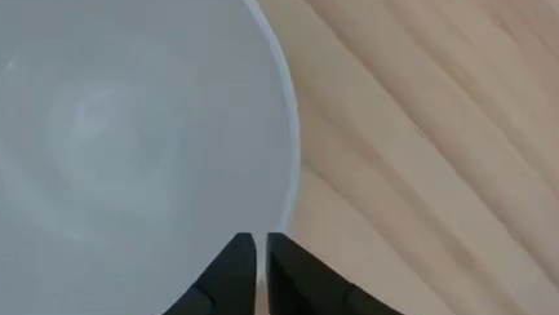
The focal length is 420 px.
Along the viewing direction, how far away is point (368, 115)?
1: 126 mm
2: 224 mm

2

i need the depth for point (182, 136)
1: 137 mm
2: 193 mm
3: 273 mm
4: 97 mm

2

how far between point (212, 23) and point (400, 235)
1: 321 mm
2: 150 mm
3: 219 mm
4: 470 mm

2

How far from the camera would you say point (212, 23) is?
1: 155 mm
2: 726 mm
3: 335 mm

1

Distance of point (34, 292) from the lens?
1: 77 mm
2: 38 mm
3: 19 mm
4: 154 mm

4

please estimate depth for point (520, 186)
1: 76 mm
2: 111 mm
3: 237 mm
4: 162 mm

3

